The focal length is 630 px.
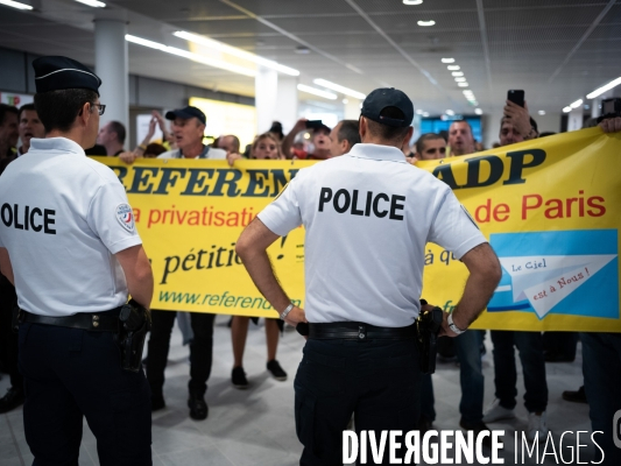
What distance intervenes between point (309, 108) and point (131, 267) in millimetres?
23267

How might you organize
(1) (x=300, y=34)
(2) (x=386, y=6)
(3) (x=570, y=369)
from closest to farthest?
(3) (x=570, y=369) < (2) (x=386, y=6) < (1) (x=300, y=34)

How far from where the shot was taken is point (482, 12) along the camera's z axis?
7.30 meters

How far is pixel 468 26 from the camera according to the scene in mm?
8223

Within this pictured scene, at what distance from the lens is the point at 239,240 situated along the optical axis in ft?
7.40

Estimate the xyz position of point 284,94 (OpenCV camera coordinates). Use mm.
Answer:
(-607, -3260, 14763)

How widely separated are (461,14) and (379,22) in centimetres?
113

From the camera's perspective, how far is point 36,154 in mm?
2166

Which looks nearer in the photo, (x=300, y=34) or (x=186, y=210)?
(x=186, y=210)

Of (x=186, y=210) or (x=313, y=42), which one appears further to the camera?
(x=313, y=42)

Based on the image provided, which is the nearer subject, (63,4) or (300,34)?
(63,4)

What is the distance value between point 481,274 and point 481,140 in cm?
2853

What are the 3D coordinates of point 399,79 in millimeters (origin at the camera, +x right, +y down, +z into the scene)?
(2099, -3637, 14905)

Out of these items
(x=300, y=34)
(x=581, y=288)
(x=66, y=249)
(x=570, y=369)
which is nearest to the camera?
(x=66, y=249)

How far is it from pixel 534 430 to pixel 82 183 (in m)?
3.07

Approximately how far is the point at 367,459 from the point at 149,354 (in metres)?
2.38

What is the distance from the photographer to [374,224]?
2.07m

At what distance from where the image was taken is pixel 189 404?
166 inches

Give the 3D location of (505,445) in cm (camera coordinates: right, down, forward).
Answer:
(117, 128, 381)

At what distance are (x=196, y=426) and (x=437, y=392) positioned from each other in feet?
6.02

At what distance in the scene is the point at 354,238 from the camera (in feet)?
6.86

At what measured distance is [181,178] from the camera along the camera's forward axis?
4.22 m

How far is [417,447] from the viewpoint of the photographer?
89.3 inches
